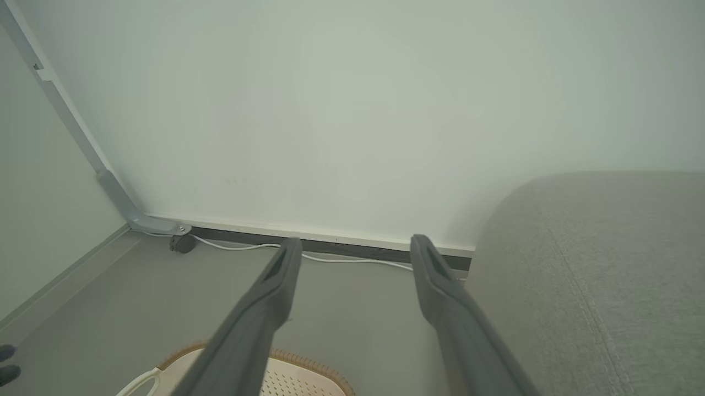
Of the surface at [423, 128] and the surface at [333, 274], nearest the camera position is the surface at [423, 128].
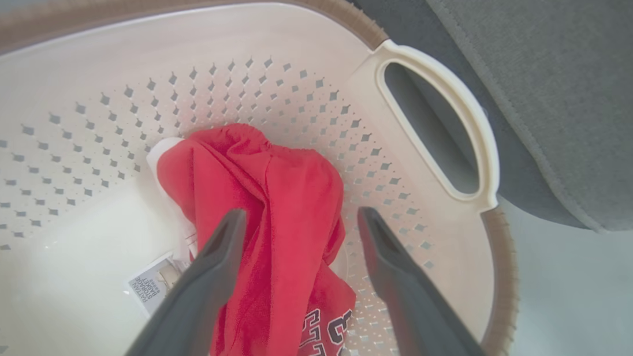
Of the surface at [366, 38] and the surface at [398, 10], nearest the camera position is the surface at [366, 38].
